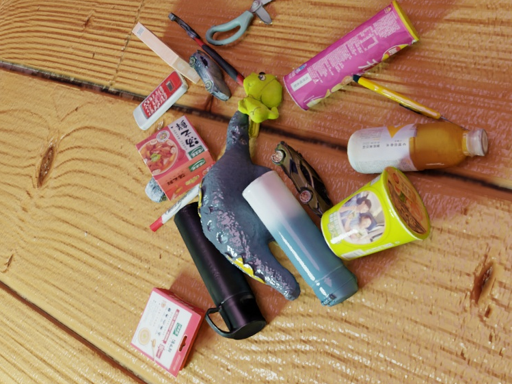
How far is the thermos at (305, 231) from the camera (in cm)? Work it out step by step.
Edges: (255, 178), (345, 299)
Actual size across the line of sight: about 22.5 cm
Size in pixels = sqrt((345 - 255)^2 + (299 - 178)^2) = 151 px
Focal length: about 630 px
Depth = focal length * actual size / size in pixels = 630 * 22.5 / 151 = 93.9 cm
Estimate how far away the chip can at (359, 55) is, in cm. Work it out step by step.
Edges: (291, 97), (408, 19)
Actual size across the line of sight: about 22.5 cm
Size in pixels = sqrt((408 - 291)^2 + (97 - 19)^2) = 141 px
Depth = focal length * actual size / size in pixels = 630 * 22.5 / 141 = 100.5 cm
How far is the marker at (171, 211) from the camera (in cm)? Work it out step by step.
Edges: (151, 230), (200, 187)
Actual size across the line of sight: about 12.2 cm
Size in pixels = sqrt((200 - 151)^2 + (230 - 187)^2) = 65 px
Depth = focal length * actual size / size in pixels = 630 * 12.2 / 65 = 118.2 cm
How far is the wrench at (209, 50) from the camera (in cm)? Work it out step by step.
Edges: (169, 13), (243, 82)
Actual size across the line of sight: about 19.4 cm
Size in pixels = sqrt((243 - 169)^2 + (82 - 13)^2) = 101 px
Depth = focal length * actual size / size in pixels = 630 * 19.4 / 101 = 121.0 cm
